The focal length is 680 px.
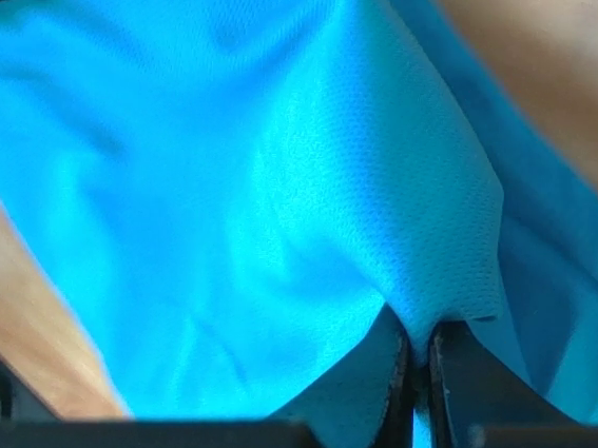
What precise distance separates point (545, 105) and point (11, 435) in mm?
167

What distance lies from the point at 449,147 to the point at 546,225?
0.044 m

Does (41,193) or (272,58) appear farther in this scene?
(41,193)

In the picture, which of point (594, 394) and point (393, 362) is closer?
point (393, 362)

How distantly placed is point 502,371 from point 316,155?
77 mm

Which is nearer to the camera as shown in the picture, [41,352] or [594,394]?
[594,394]

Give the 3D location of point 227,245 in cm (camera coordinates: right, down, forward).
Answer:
(-2.1, 0.6, 21.7)

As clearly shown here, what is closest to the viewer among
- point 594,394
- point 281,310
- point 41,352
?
point 594,394

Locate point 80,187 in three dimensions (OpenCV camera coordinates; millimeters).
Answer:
(-70, -12, 241)

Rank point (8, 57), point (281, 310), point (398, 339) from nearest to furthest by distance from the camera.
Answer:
1. point (398, 339)
2. point (281, 310)
3. point (8, 57)

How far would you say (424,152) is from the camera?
150 millimetres

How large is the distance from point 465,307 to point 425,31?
3.69 inches

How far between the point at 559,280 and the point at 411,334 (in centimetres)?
8.1

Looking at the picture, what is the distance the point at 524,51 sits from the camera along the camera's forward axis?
177 millimetres

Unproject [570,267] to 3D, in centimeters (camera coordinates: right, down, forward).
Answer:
(7.3, 1.2, 17.4)

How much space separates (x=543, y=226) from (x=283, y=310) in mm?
78

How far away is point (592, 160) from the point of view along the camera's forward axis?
171 millimetres

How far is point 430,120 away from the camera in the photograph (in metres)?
0.156

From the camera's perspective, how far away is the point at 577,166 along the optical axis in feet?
0.572

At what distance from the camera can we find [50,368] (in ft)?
1.446

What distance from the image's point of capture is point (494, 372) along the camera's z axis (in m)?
0.090

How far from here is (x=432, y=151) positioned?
150 mm

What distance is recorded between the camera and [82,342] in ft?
1.314
